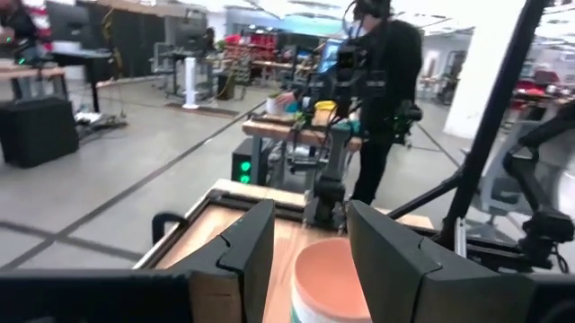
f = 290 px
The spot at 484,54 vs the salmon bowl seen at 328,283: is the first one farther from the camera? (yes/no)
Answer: yes
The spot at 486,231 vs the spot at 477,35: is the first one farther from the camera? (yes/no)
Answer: no
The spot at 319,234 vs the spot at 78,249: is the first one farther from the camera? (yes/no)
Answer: no
